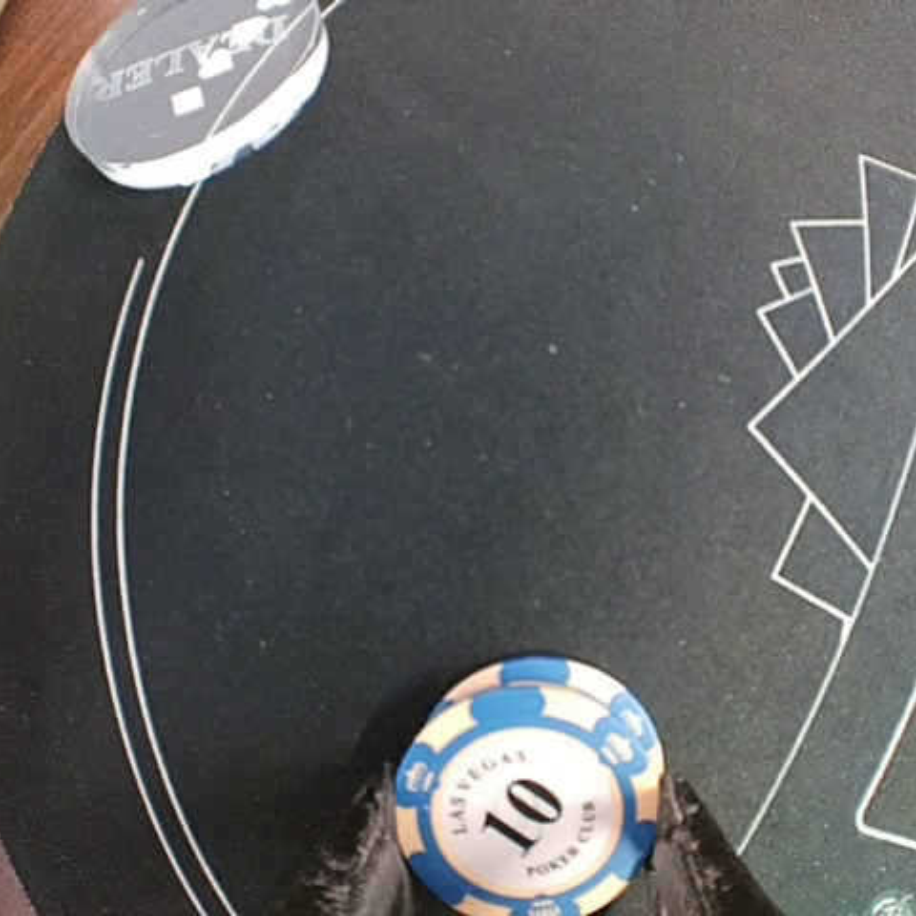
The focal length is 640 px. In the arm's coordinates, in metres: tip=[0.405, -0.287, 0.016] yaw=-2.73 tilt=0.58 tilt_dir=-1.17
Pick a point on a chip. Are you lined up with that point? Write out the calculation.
Chip: at (527, 787)
Going straight down, the gripper lands at: (527, 810)
Offset right in the picture ≈ 0.000 m
Offset up in the picture ≈ 0.009 m
Picture right, in the arm's axes = (cos(yaw), sin(yaw)) = (cos(-2.73), sin(-2.73)) = (-0.916, -0.400)
Picture up, in the arm's axes = (-sin(yaw), cos(yaw)) = (0.400, -0.916)
Move = offset right * picture right + offset up * picture up = 0.000 * (-0.916, -0.400) + 0.009 * (0.400, -0.916) = (0.004, -0.008) m
New position = tip + move = (0.405, -0.287) + (0.004, -0.008) = (0.409, -0.295) m
Length of the move = sqrt(0.004^2 + (-0.008)^2) = 0.009 m
Lined up (within 0.02 m)? 0.009 < 0.02, so yes
